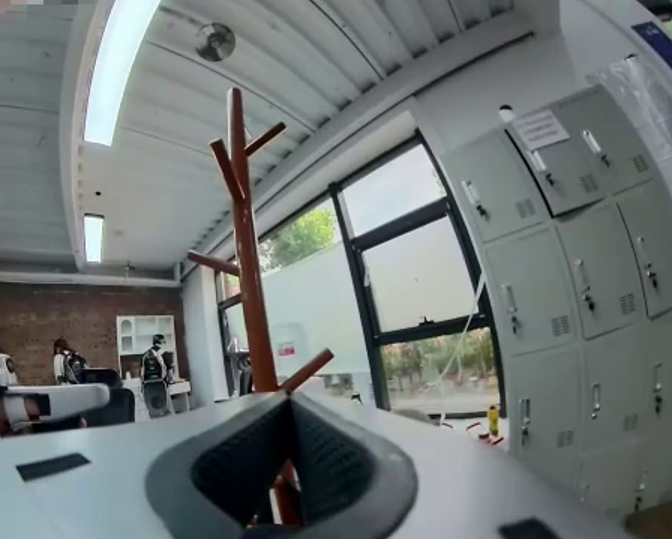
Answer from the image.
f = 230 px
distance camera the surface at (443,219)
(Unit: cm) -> Maybe 168.1cm.
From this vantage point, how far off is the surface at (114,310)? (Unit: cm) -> Around 279.8cm.
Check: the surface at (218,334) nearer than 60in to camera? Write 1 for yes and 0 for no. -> 0
